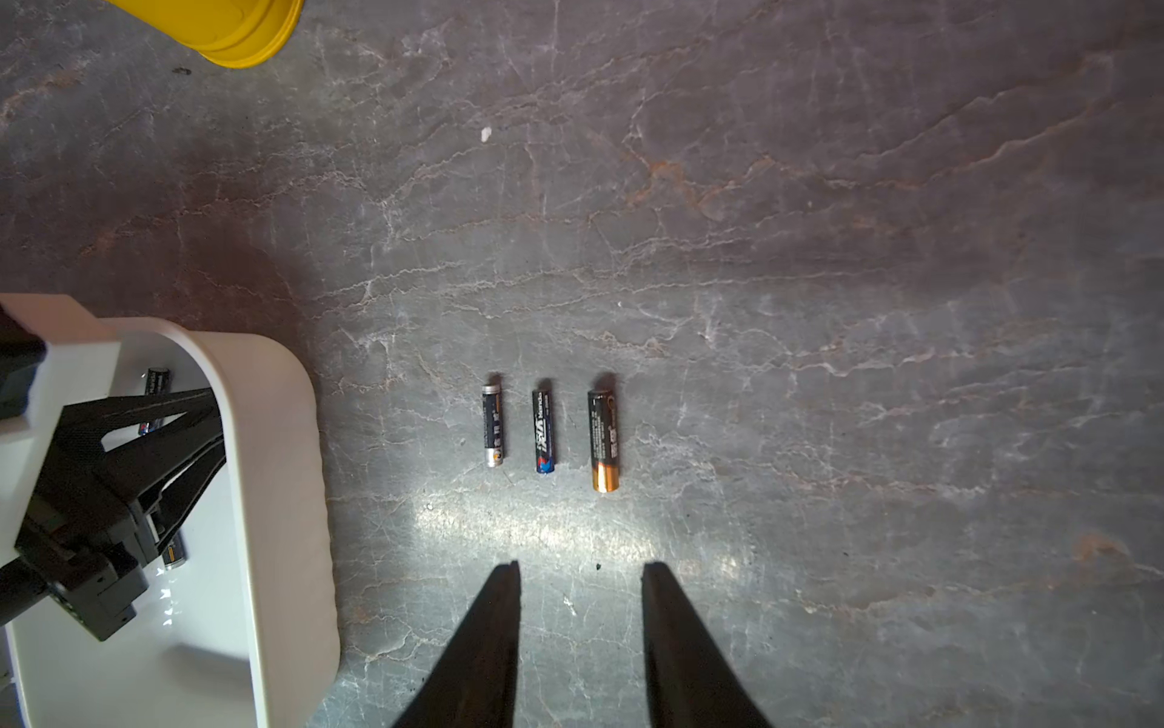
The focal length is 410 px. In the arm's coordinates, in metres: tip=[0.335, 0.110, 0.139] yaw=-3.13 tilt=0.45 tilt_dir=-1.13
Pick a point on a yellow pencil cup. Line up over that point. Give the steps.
Yellow pencil cup: pixel (221, 25)
Spot straight below the gripper: (623, 442)
Offset right in the image ≈ -0.212 m
Offset up in the image ≈ 0.203 m
Image right, in the arm's axes = (cos(yaw), sin(yaw)) = (cos(-3.13), sin(-3.13)) = (-1.000, -0.012)
Image up, in the arm's axes = (-sin(yaw), cos(yaw)) = (0.012, -1.000)
Move = offset right × image right + offset up × image up = -0.212 × (-1.000, -0.012) + 0.203 × (0.012, -1.000) = (0.214, -0.200) m
New position = tip + move = (0.335, 0.110) + (0.214, -0.200) = (0.549, -0.090) m
Length of the move = √(0.214² + (-0.200)²) = 0.293 m
Lined up to begin with (within 0.02 m)? 0.293 ≥ 0.02, so no
